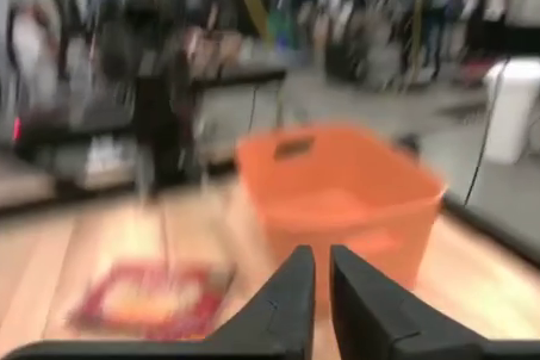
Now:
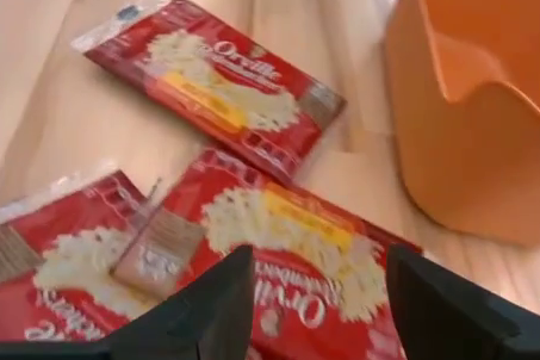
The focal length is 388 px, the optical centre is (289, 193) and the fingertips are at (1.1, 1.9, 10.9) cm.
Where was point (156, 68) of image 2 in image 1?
[107, 307]
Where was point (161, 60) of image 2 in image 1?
[109, 302]
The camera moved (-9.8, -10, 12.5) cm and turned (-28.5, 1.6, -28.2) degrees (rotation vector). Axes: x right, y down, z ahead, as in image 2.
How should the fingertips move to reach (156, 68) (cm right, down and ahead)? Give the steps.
In image 1: (107, 307)
Lens distortion: small
Without the rotation = (107, 307) rotated by (28.5, -1.6, 28.2) degrees = (101, 9)
Disparity in y = 9 - 68 = -59 px
Pixels from centre = 9 - 193 = -184 px
Depth = (focal length · move down - pixels from centre · move ahead) / disparity = (388 · (-10) - (-184) · 12.5) / (-59) = (-3880 - (-2300)) / (-59) = -1580 / (-59) = 26.8 cm
Right of the camera = (x - centre x) · depth / focal length = (156 - 289) · 26.8 / 388 = -9.2 cm
Down from the camera = (y - centre y) · depth / focal length = (68 - 193) · 26.8 / 388 = -8.6 cm
Offset = (right, down, depth) - fingertips = (-9.2, -8.6, 26.8) - (1.1, 1.9, 10.9) = (-10.3, -10.5, 15.9) cm
Would closing now pinch that exact spot? no
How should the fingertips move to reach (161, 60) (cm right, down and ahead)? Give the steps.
In image 1: (109, 302)
Lens distortion: small
Without the rotation = (109, 302) rotated by (28.5, -1.6, 28.2) degrees = (105, 5)
Disparity in x = 105 - 161 = -56 px
Pixels from centre = 105 - 289 = -184 px
Depth = (focal length · move right - pixels from centre · move ahead) / disparity = (388 · (-9.8) - (-184) · 12.5) / (-56) = (-3802.4 - (-2300)) / (-56) = -1502.4 / (-56) = 26.8 cm
Right of the camera = (x - centre x) · depth / focal length = (161 - 289) · 26.8 / 388 = -8.8 cm
Down from the camera = (y - centre y) · depth / focal length = (60 - 193) · 26.8 / 388 = -9.2 cm
Offset = (right, down, depth) - fingertips = (-8.8, -9.2, 26.8) - (1.1, 1.9, 10.9) = (-9.9, -11.1, 15.9) cm
Would closing now pinch that exact spot? no
